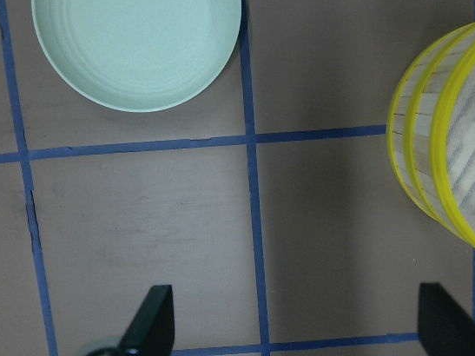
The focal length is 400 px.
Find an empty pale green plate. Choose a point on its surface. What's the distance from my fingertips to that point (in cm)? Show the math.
Where the fingertips would meet: at (293, 293), depth ≈ 16.0 cm
Empty pale green plate: at (139, 22), depth ≈ 40.8 cm
Forward = object depth - fingertip depth = 40.8 - 16.0 = 24.8 cm
Right of the fingertips ≈ -13.8 cm
Down from the fingertips ≈ -18.5 cm
Distance = √(forward² + right² + down²) = √(24.8² + (-13.8)² + (-18.5)²) = 33.9 cm
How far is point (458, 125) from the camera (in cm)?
33.6
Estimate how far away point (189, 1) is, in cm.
40.5
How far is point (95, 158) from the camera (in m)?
0.43
